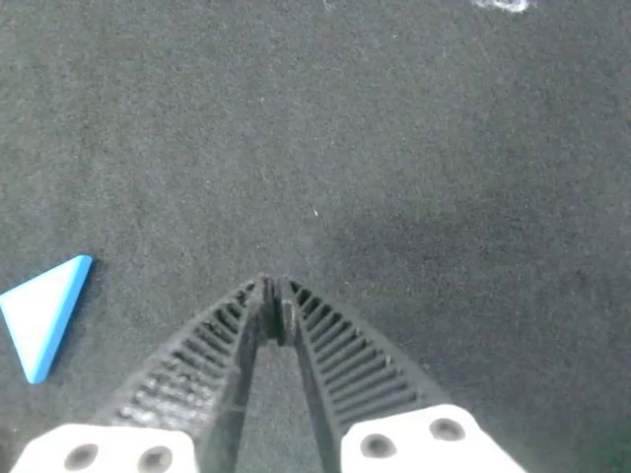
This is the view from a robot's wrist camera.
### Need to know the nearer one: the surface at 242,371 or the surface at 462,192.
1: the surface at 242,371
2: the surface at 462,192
1: the surface at 242,371

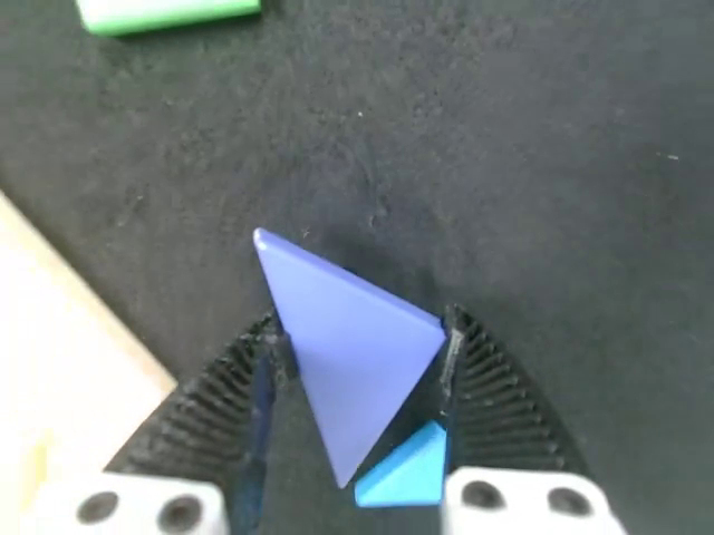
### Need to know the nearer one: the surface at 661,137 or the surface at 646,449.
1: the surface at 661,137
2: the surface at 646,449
1: the surface at 661,137

